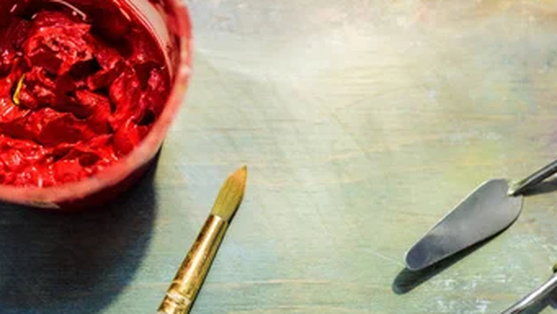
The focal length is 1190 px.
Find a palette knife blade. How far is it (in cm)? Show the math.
Location: (467, 224)
Opposite edges: (407, 265), (521, 197)
Apparent size = sqrt((521 - 407)^2 + (265 - 197)^2) = 133 px
Actual size: about 4.2 cm
Distance from the camera = focal length * actual size / apparent size = 1190 * 4.2 / 133 = 37.6 cm
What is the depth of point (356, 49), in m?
0.381
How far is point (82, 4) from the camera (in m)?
0.366
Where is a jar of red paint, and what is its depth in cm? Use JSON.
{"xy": [38, 58], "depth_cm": 36.1}
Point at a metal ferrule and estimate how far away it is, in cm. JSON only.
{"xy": [193, 269], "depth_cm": 36.5}
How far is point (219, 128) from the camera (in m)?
0.377
